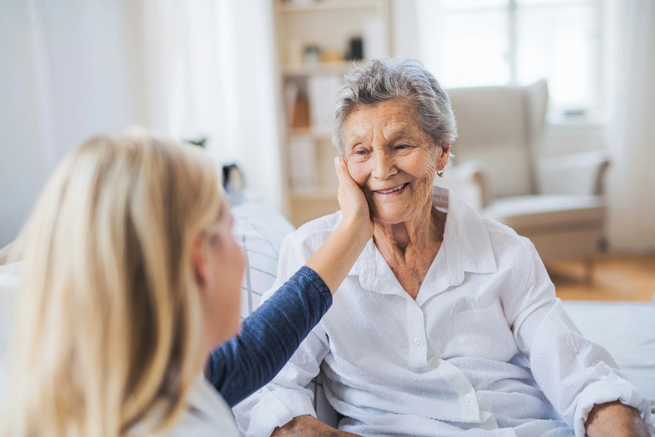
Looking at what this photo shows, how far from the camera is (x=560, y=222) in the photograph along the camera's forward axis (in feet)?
10.4

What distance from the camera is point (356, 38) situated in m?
3.92

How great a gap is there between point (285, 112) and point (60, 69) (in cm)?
218

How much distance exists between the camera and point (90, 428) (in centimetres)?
51

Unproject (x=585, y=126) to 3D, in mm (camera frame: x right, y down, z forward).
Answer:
(2115, -750, 4078)

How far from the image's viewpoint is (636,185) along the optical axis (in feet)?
13.0

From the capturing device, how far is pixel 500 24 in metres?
4.20

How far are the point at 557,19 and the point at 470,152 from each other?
4.86 ft

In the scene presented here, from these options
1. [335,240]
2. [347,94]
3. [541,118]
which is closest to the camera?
[335,240]

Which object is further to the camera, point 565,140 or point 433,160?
point 565,140

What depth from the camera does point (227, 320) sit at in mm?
665

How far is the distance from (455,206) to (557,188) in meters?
2.67

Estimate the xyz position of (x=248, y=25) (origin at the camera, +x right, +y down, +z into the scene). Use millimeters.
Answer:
(-584, -1420, 3668)

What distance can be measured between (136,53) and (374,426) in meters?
2.45

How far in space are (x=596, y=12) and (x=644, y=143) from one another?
114 centimetres

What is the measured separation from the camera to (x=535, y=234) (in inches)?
126

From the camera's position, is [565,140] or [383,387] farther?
[565,140]

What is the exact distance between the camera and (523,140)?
3.78 metres

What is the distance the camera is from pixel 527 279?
3.61 ft

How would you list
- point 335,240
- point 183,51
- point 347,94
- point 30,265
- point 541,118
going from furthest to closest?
1. point 541,118
2. point 183,51
3. point 347,94
4. point 335,240
5. point 30,265

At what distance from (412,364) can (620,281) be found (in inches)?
114

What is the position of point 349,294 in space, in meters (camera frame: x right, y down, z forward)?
(0.05, 0.18, 1.17)

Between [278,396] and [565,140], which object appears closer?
[278,396]
